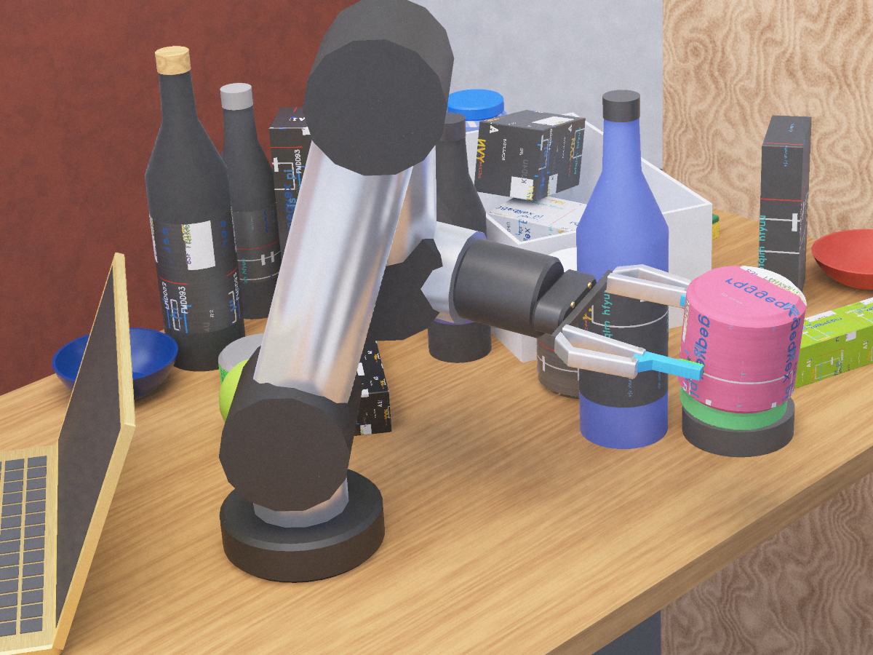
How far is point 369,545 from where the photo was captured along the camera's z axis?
1.40 metres

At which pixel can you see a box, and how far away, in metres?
(785, 197), 1.709 metres

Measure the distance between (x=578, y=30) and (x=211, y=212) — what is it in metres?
3.09

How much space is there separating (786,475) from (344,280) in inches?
16.91

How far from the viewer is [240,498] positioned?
1.44 metres

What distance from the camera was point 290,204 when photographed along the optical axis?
5.695 ft

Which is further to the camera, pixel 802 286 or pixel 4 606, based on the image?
pixel 802 286

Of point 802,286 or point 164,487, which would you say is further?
point 802,286

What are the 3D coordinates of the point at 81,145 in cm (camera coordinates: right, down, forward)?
(-41.0, -21.1, 210.6)

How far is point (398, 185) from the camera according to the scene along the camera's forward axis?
1.28 meters

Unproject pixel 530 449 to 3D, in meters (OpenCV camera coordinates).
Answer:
(0.080, 0.104, 1.553)

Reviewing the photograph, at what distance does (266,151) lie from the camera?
2301 mm

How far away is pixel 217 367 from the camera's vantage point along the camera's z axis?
5.637 feet

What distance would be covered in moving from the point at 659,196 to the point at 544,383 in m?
0.27

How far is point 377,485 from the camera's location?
1.51 m

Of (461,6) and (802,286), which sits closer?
(802,286)

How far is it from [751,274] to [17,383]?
108.5 centimetres

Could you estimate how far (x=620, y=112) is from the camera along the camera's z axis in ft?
4.72

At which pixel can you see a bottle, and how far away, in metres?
[192, 225], 1.653 metres
